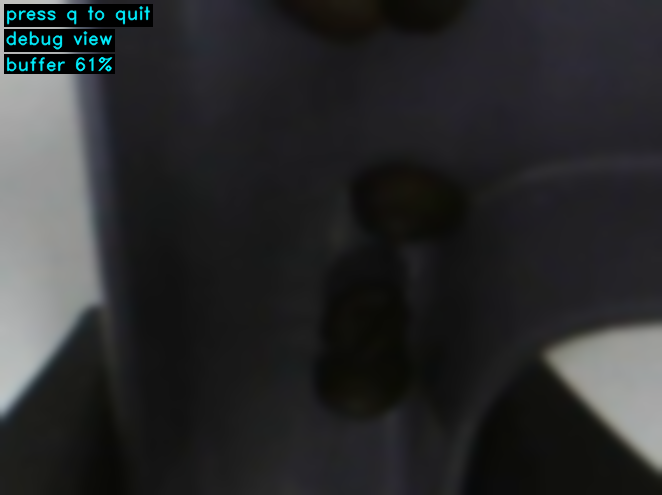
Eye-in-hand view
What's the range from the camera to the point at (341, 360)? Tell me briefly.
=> Close to 11.7 cm.
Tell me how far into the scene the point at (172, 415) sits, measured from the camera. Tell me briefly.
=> Estimated at 12.6 cm.
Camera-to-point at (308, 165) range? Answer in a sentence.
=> That's 11.4 cm.
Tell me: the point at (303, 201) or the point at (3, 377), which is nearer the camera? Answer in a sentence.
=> The point at (303, 201) is closer.
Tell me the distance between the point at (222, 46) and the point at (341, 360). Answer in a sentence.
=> That's roughly 3.3 cm.
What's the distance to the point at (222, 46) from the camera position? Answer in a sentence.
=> The camera is 10.8 cm from the point at (222, 46).
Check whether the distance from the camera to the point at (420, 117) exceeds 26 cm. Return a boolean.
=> false
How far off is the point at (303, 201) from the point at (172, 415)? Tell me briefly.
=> About 2.8 cm apart.
